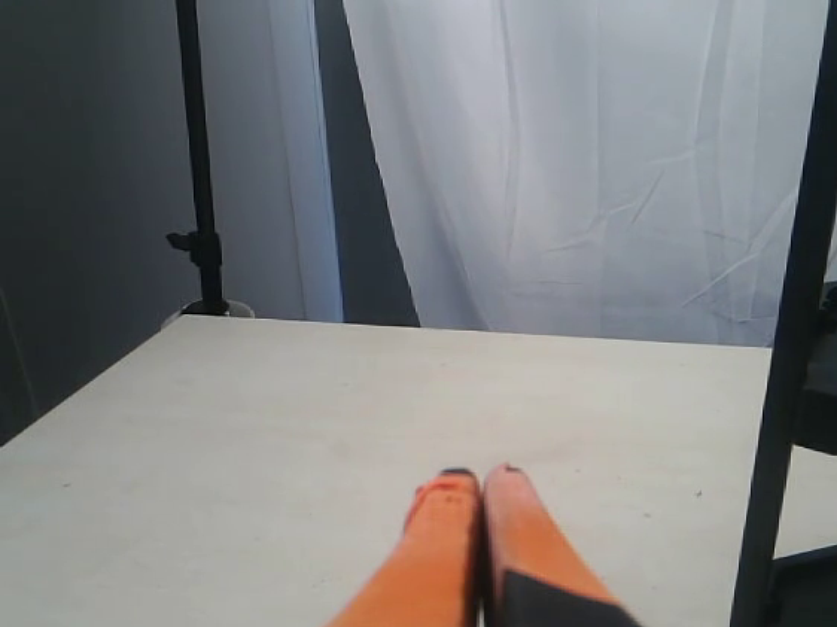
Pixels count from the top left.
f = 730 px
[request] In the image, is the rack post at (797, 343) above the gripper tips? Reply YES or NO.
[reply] YES.
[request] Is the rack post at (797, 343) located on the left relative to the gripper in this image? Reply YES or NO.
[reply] NO
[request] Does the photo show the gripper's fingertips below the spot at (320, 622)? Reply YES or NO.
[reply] NO.
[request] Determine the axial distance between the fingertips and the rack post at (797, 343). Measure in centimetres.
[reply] About 12.5 cm, forward only.
